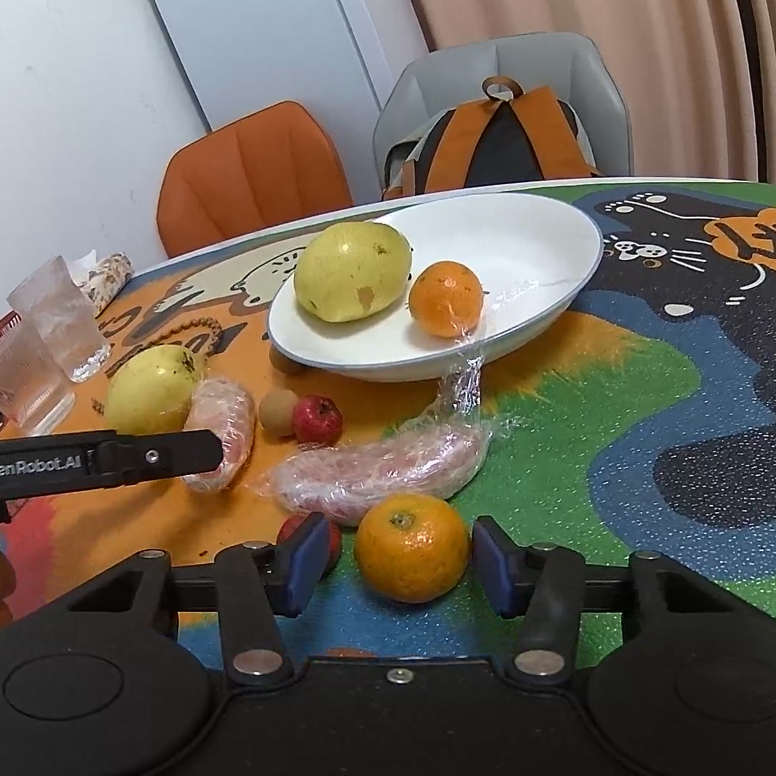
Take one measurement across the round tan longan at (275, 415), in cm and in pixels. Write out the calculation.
True size ≈ 2.5 cm
Edge pixels: (273, 435), (280, 388)
Size in the image = √((280 − 273)² + (435 − 388)²) = 48 px
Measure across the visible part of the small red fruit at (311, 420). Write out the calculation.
True size ≈ 2.5 cm
Edge pixels: (292, 420), (342, 420)
Size in the image = 342 − 292 = 50 px
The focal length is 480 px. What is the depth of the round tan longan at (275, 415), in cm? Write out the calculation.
Distance = focal length × true size ÷ size in the image = 480 × 2.5 ÷ 48 = 25.0 cm
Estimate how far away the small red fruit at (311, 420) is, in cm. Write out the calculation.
Distance = focal length × true size ÷ size in the image = 480 × 2.5 ÷ 50 = 24.0 cm
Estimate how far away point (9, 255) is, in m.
0.672
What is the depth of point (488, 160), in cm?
64.6
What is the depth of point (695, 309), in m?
0.232
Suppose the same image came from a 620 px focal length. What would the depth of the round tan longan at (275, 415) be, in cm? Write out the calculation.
Distance = focal length × true size ÷ size in the image = 620 × 2.5 ÷ 48 = 32.3 cm
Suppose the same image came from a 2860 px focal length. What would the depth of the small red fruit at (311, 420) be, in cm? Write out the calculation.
Distance = focal length × true size ÷ size in the image = 2860 × 2.5 ÷ 50 = 143.0 cm
